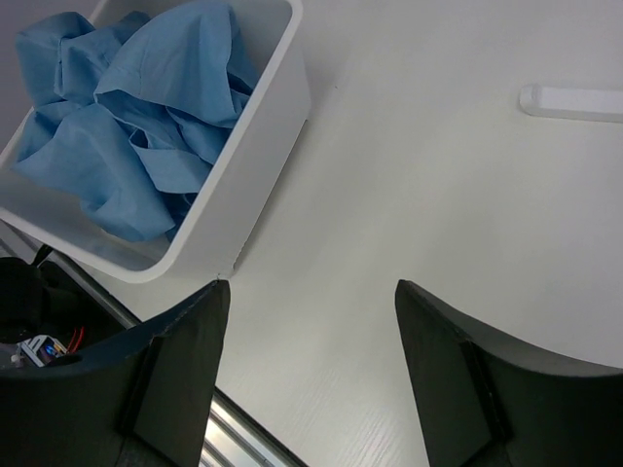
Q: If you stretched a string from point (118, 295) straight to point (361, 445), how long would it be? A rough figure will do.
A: 38 centimeters
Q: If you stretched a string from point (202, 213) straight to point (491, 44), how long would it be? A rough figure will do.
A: 45 centimeters
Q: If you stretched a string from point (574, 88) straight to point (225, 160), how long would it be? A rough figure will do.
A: 44 centimeters
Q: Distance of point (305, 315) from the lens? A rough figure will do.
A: 46 centimeters
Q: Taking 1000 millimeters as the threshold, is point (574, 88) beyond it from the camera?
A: nope
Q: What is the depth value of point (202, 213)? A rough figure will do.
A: 35 centimeters
